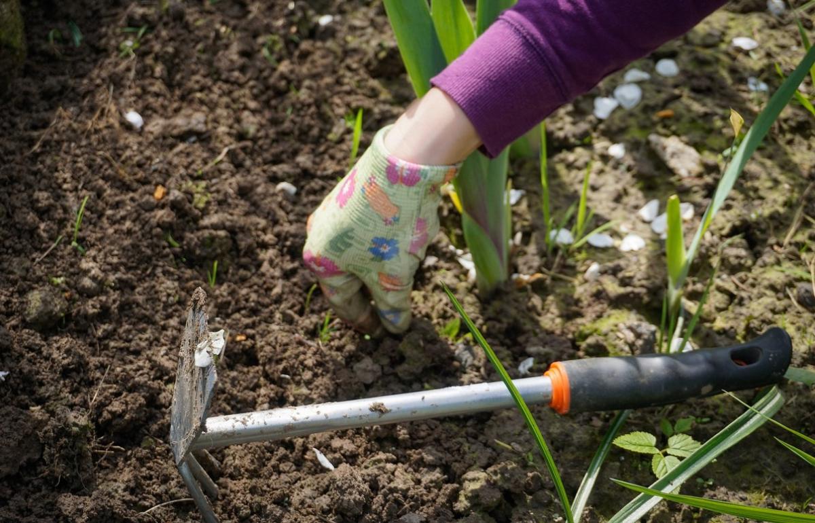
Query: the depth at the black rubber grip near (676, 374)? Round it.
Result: 64cm
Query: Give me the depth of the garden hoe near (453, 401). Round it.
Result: 62cm
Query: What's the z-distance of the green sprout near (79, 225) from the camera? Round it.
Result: 71cm
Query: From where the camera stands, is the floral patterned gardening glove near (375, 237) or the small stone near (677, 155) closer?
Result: The floral patterned gardening glove
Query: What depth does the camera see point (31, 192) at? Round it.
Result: 71cm
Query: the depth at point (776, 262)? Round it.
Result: 74cm
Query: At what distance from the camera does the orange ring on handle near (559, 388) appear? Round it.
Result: 63cm
